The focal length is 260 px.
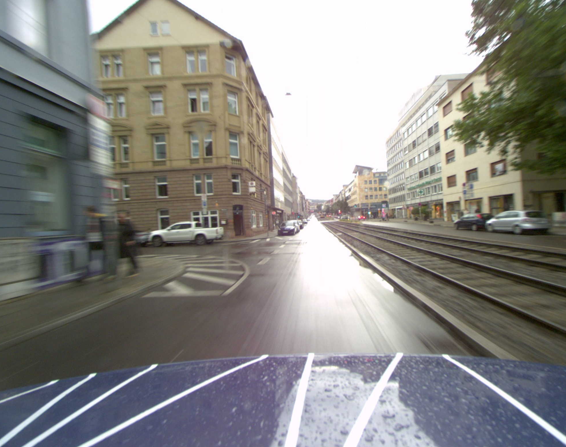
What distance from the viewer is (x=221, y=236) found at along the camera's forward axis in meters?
20.7

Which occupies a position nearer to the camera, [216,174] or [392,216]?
[216,174]

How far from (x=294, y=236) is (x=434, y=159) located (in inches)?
1183

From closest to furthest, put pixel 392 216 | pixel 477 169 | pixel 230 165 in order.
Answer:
pixel 230 165 → pixel 477 169 → pixel 392 216

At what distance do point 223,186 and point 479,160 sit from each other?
27.2 meters

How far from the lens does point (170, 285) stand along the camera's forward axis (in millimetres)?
7702

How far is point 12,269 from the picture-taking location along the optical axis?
18.3 ft

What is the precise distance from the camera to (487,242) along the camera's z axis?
13.4 meters

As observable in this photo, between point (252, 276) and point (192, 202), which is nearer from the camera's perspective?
point (252, 276)

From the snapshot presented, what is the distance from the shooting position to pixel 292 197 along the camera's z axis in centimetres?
7653

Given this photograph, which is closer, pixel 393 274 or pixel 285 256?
pixel 393 274

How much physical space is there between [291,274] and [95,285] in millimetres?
5162

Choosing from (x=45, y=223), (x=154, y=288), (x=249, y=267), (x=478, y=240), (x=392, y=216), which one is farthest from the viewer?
(x=392, y=216)

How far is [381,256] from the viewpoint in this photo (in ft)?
34.2

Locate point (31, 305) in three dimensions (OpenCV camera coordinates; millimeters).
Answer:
(-5039, 1657, 5921)

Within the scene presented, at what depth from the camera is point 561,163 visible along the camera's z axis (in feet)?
49.8

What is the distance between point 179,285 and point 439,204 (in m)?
41.8

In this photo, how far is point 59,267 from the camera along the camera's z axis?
6.91 m

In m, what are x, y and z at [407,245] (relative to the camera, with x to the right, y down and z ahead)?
(7.10, 1.25, 14.15)

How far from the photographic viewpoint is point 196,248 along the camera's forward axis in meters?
18.8

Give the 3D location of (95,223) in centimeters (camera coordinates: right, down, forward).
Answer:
(-463, 0, 711)

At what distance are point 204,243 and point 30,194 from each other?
13054mm

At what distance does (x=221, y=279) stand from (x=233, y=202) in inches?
667
